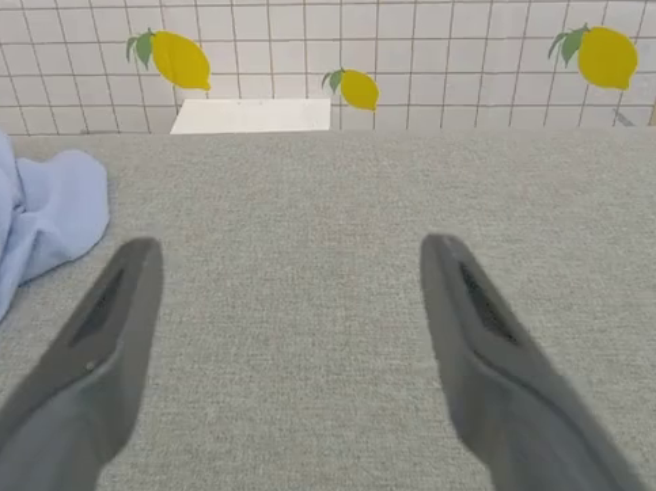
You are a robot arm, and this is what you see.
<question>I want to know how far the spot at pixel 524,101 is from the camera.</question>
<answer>98.3 cm</answer>
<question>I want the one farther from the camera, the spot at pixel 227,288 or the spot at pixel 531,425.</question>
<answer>The spot at pixel 227,288</answer>
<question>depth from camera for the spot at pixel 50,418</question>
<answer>7.5 cm</answer>
